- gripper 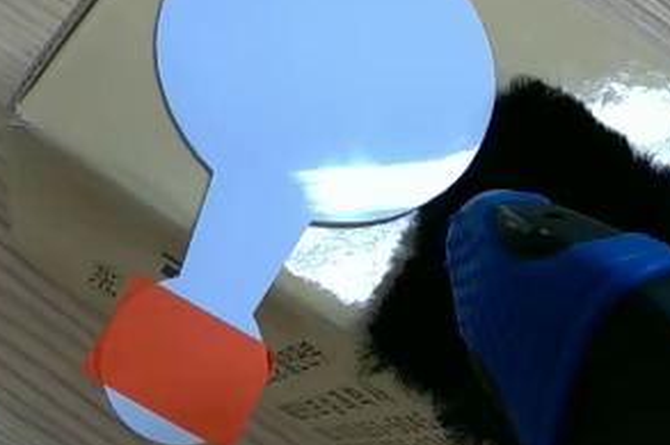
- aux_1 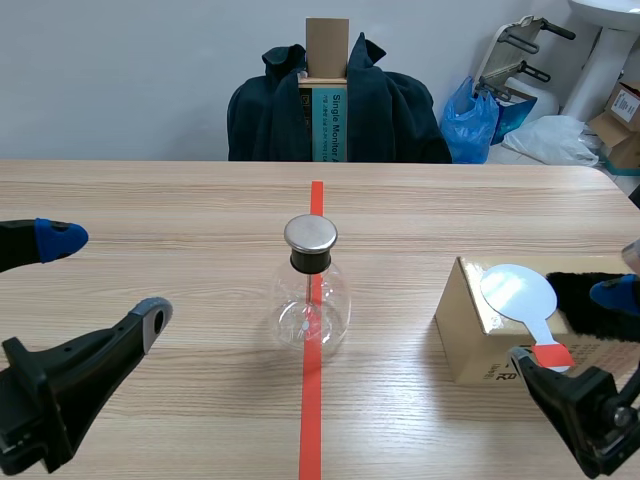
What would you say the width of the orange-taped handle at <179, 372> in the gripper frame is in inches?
Approx. 0.8 inches.
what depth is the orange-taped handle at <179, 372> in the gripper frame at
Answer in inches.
Approx. 6.3 inches.
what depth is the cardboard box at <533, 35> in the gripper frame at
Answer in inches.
Approx. 7.6 inches.
